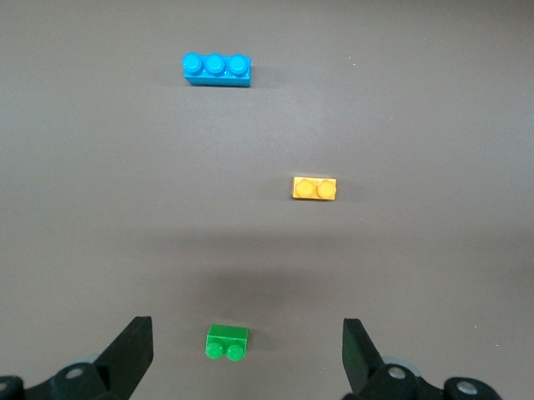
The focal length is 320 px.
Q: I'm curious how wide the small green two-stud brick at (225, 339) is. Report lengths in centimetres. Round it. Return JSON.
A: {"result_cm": 6}
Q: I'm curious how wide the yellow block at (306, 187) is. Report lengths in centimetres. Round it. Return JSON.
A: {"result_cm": 3}
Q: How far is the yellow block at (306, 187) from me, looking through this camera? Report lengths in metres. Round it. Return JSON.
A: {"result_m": 0.47}
